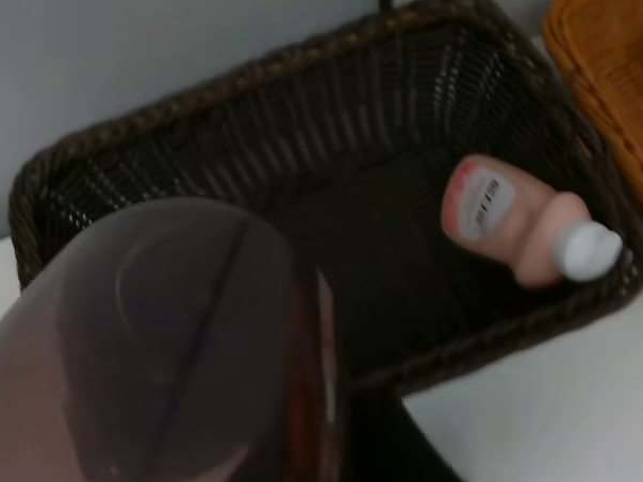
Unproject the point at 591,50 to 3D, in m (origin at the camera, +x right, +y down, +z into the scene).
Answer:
(0.175, -0.123, 0.424)

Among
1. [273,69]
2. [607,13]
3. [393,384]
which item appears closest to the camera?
[393,384]

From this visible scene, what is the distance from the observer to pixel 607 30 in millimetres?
420

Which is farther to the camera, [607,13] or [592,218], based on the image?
[607,13]

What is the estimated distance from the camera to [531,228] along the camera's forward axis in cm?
32.7

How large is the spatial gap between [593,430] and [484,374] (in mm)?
67

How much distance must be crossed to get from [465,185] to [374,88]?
0.083m

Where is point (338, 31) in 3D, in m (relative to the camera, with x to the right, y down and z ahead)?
(0.009, -0.121, 0.375)

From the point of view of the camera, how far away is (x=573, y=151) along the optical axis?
33.9 centimetres

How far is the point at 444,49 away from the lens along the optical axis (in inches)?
15.24

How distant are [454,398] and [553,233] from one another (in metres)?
0.126

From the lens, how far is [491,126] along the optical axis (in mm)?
395

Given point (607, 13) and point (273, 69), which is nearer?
point (273, 69)

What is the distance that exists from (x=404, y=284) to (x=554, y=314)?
0.121m

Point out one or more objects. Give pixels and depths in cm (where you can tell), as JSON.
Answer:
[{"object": "cup", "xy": [167, 363]}, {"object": "dark basket", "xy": [242, 81], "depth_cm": 36.8}, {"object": "pink bottle", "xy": [503, 214], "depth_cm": 34.8}]

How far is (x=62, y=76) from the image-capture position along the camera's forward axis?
1.248ft

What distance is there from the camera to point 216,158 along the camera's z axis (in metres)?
0.400

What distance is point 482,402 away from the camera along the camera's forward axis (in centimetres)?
38.6
